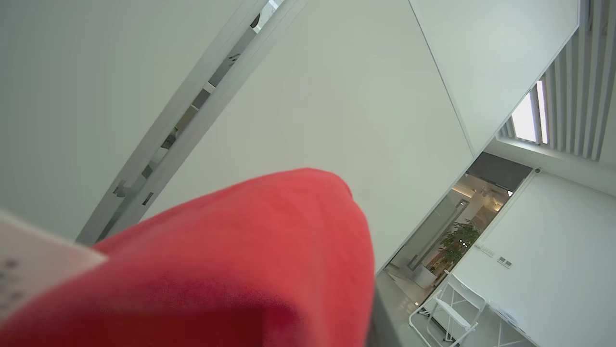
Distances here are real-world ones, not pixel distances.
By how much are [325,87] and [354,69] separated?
0.084 m

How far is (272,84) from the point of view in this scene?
0.488m

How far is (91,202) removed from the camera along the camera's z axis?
1.442 feet

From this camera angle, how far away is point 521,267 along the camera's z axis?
7.598ft

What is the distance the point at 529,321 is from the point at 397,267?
183.5cm

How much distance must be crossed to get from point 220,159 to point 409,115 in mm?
537

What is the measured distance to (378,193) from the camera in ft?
2.554

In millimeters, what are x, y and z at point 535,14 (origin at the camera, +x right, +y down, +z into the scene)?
(786, -546, 761)

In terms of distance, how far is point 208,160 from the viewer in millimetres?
504

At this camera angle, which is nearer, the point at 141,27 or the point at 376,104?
the point at 141,27

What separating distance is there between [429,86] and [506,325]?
274.0 cm

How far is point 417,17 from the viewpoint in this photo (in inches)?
22.10

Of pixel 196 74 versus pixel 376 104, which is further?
pixel 376 104

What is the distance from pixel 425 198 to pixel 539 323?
235.1 cm

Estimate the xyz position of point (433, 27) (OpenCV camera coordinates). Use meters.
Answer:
(0.323, -0.372, 0.591)

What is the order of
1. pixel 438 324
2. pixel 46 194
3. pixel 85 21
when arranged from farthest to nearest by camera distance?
1. pixel 438 324
2. pixel 46 194
3. pixel 85 21

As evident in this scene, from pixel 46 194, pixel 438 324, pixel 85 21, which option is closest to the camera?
pixel 85 21

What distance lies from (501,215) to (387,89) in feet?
9.904

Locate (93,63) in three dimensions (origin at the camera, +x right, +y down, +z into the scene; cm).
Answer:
(-33.9, -17.3, 35.8)

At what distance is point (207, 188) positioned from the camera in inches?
20.76

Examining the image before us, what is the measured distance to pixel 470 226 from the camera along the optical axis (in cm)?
360.8

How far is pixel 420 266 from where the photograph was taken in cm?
377.3

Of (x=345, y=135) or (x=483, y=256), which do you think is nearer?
(x=345, y=135)
